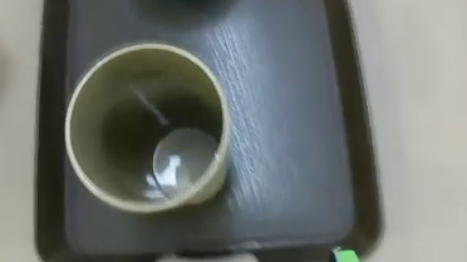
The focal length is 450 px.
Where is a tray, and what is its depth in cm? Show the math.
Position in the image: (268, 26)
Endpoints: (40, 75), (360, 75)
Size in pixels = 360 - 40 = 320 px
Physical size ≈ 28.6 cm
Distance = focal length × physical size / size in pixels = 450 × 28.6 / 320 = 40.2 cm
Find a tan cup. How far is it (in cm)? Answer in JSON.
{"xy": [148, 92], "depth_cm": 30.0}
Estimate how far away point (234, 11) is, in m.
0.42
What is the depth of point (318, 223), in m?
0.36
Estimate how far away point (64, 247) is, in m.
0.38
